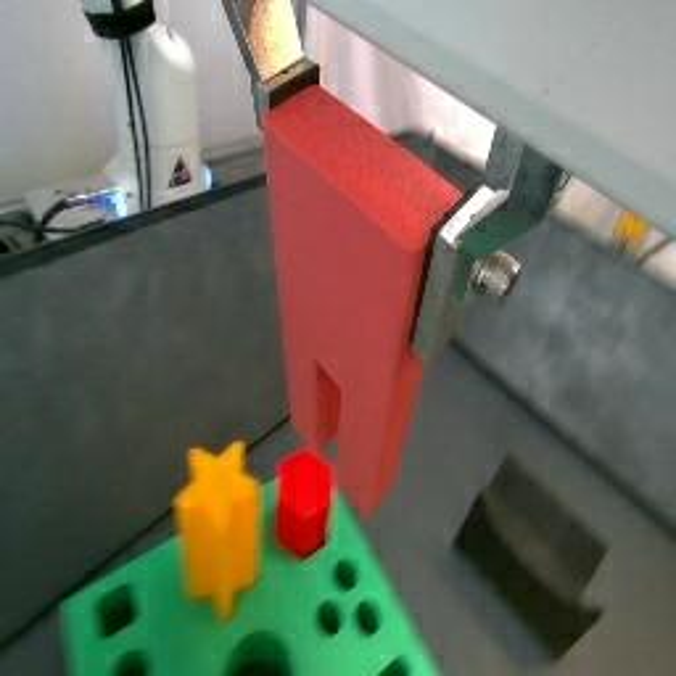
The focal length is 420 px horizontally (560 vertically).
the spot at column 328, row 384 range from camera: 8.0 inches
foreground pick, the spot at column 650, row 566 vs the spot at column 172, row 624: the spot at column 172, row 624
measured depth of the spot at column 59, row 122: 30.7 inches
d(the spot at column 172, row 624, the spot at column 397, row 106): 33.3 inches
